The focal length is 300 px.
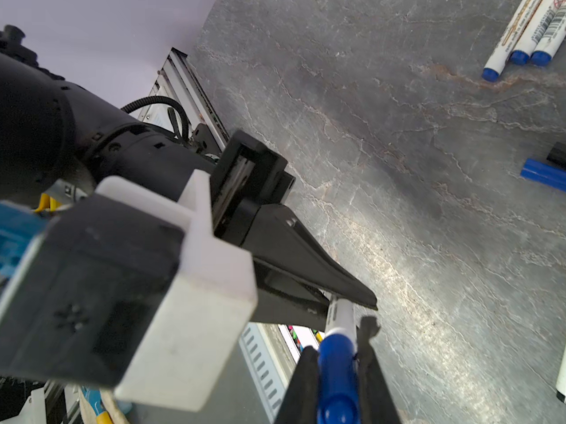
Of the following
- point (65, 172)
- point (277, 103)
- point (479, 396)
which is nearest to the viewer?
point (65, 172)

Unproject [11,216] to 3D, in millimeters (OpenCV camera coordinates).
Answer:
(-60, 0, 79)

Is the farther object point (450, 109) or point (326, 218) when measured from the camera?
point (326, 218)

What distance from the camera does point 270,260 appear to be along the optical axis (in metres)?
0.144

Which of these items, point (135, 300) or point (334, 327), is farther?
point (334, 327)

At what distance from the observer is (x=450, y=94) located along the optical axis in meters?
0.248

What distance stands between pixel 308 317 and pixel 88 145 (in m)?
0.133

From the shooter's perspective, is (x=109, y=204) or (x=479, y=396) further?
(x=479, y=396)

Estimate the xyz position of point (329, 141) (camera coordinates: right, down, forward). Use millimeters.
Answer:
(56, -78, 343)

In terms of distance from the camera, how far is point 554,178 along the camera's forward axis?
0.184 metres

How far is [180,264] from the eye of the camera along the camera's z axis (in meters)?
0.074

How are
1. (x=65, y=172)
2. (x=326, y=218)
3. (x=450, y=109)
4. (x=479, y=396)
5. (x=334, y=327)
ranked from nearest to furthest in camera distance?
(x=334, y=327), (x=65, y=172), (x=479, y=396), (x=450, y=109), (x=326, y=218)

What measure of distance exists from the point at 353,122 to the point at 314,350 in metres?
0.274

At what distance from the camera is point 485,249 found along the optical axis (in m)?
0.222

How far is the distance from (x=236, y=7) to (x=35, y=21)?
0.317 meters

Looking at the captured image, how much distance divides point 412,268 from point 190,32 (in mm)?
602

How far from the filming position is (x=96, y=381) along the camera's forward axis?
0.236ft

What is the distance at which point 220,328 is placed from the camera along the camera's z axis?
0.076m

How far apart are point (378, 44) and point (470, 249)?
8.75 inches

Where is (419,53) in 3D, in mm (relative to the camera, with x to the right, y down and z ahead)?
(136, -148, 271)

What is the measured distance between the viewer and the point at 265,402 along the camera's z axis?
38.0 cm

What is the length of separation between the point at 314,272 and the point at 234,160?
6.4cm

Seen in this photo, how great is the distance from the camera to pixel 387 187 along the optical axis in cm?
28.7
